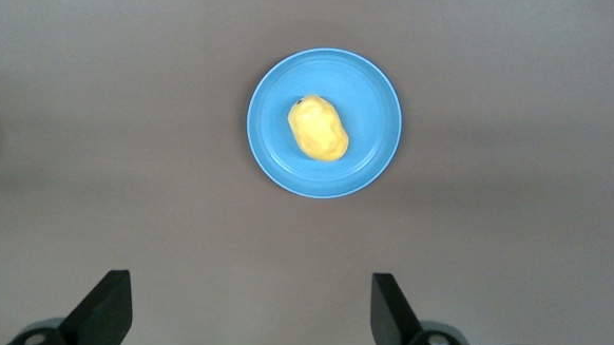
Tell me how far into the scene the yellow potato at x=318, y=131 sits, measured from the camera. Roughly is fine. Answer in a sentence. Relative to the camera, the yellow potato at x=318, y=131 sits at a depth of 50 cm.
vertical offset, wrist-cam image, gripper line to the yellow potato at x=318, y=131
Roughly is fine. Answer in a sentence. Looking through the wrist camera, the vertical separation between the gripper's forward line and the yellow potato at x=318, y=131 is 2 cm up.
Work out how far left or right the yellow potato at x=318, y=131 is from the claw. Roughly is fine. Answer in a sentence. The left/right gap between the gripper fingers and the yellow potato at x=318, y=131 measures 6 cm to the right.
